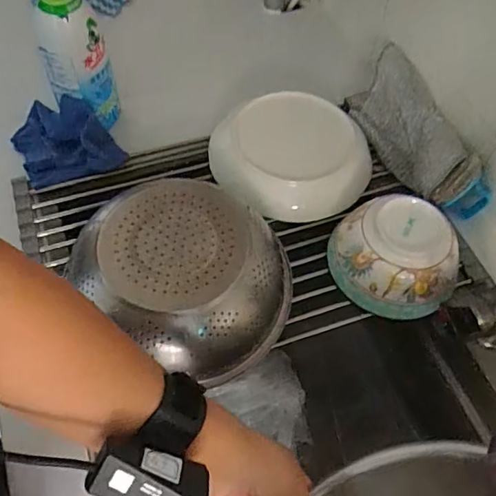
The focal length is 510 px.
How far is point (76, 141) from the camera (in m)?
0.589
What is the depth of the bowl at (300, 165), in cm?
61.4
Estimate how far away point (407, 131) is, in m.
0.587
